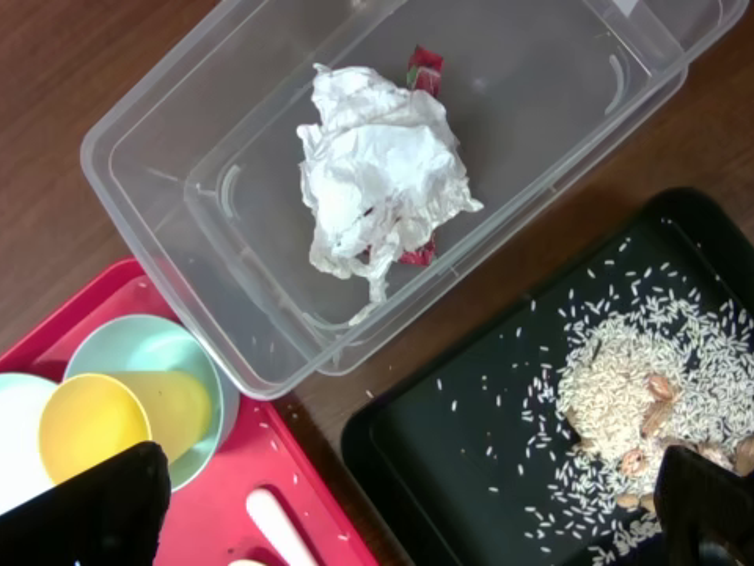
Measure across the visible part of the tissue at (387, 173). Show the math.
Real size: about 10.0 cm
Opposite edges: (307, 205), (457, 147)
Size in the image = sqrt((457 - 307)^2 + (205 - 147)^2) = 161 px
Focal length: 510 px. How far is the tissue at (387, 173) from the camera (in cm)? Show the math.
Distance from the camera = focal length * real size / size in the image = 510 * 10.0 / 161 = 31.7 cm
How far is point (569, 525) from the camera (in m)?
0.334
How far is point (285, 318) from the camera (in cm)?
36.2
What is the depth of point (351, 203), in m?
0.311
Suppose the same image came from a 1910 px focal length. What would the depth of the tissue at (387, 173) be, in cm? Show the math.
Distance from the camera = focal length * real size / size in the image = 1910 * 10.0 / 161 = 118.6 cm
